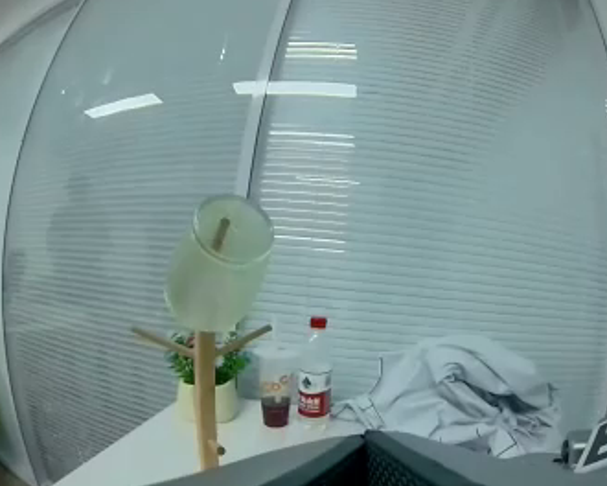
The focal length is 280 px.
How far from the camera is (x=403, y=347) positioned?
1.892ft

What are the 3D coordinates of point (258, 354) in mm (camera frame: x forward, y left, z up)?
(511, 92, -209)

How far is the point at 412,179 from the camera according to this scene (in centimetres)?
62.3

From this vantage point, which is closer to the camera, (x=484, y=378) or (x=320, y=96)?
(x=484, y=378)

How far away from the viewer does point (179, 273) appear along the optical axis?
199 mm

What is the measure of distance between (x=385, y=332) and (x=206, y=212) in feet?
1.731

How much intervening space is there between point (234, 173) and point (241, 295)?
552 mm

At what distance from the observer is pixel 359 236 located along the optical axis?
2.072 feet

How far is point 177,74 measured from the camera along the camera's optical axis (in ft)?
2.578

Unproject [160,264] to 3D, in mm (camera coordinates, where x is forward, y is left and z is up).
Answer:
(710, 369, -46)

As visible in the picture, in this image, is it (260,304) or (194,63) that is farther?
(194,63)

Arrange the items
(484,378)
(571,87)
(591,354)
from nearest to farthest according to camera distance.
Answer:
(484,378), (591,354), (571,87)

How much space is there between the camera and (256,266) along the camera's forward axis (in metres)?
0.183

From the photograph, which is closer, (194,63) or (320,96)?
(320,96)

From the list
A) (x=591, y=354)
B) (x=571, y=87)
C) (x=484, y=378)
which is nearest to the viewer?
(x=484, y=378)

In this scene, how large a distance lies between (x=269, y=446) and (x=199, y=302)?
0.381 meters

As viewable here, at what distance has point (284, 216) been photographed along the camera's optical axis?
67.2 cm

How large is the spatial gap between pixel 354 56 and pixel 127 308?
90.0 cm

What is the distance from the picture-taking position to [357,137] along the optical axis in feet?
2.171

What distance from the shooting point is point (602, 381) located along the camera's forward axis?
43.3cm

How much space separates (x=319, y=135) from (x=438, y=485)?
0.712m

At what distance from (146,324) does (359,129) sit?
2.410ft

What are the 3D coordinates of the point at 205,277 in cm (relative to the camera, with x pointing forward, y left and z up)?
(18.1, 6.4, -2.1)
